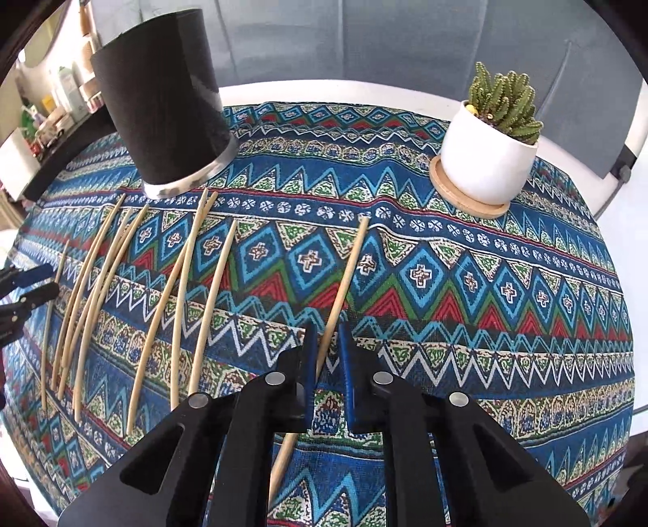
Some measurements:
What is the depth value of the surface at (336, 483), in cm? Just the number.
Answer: 8.8
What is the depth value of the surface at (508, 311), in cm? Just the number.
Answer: 13.2
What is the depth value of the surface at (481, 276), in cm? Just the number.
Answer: 14.6
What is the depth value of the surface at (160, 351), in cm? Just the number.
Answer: 12.3
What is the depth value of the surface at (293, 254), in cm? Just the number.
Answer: 15.7
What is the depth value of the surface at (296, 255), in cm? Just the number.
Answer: 15.6
